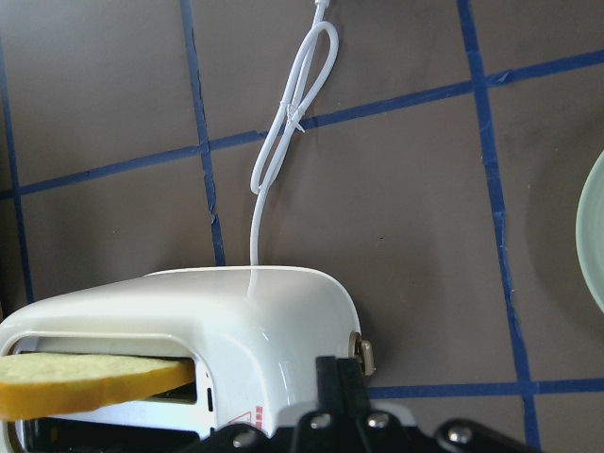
> What's the range from the camera to the spot at pixel (518, 136), in millimetres?
roughly 335mm
> How far from the spot at pixel (422, 33) is the spot at pixel (499, 274), in millimetres?
roughly 202mm
> Distance of the spot at pixel (143, 414) relative to the spot at pixel (360, 205), in millimetres?
roughly 224mm
> What is the depth value of the spot at pixel (13, 165), in millimetres?
roughly 489mm
> Say whether the spot at pixel (360, 205) is located less than 700mm from the camera that shot this. Reply YES or NO.
YES
> How much more remote from the camera is the spot at pixel (147, 247) than the spot at pixel (499, 274), in millimetres?
roughly 97mm
